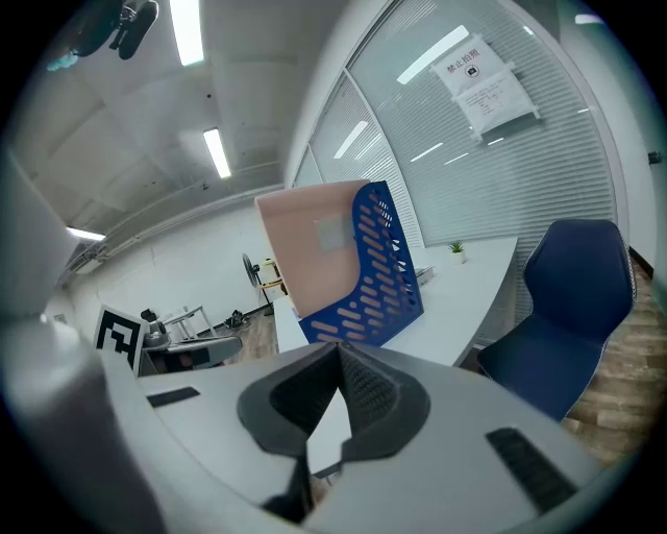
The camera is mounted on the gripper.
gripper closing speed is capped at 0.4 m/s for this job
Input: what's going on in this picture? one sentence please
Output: a fisheye view past a dark gripper shows an office-like room with a blue file holder on a white desk, a blue chair, and a glass partition with blinds.
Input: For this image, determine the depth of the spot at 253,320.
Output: That's 3.089 meters.
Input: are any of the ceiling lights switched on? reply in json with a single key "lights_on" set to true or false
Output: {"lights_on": true}
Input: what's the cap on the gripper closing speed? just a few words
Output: 0.4 m/s
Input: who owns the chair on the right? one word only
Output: unknown
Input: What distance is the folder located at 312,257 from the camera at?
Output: It's roughly 0.249 meters from the lens.
